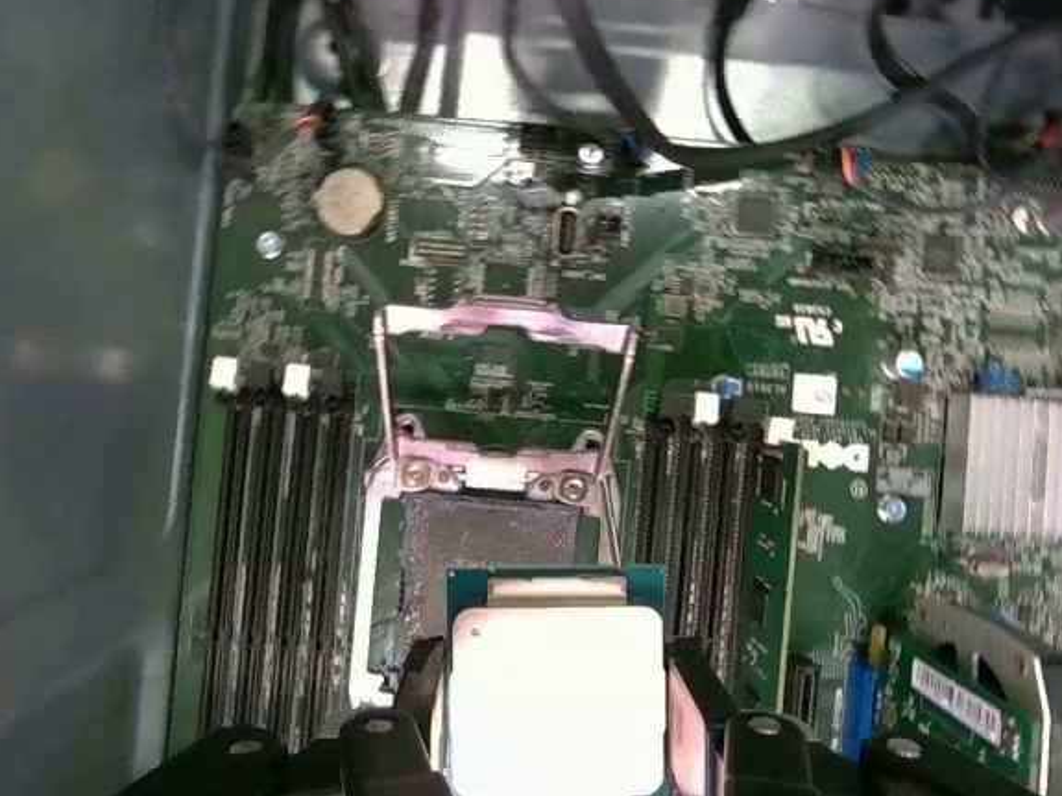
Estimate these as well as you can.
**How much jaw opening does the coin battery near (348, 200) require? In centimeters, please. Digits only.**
2.2

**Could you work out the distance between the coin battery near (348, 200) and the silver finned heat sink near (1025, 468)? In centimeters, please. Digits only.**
21.4

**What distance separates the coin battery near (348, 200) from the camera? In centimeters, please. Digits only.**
21.7

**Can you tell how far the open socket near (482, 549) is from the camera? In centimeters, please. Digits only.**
21.7

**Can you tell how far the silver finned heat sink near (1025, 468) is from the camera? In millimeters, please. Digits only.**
212

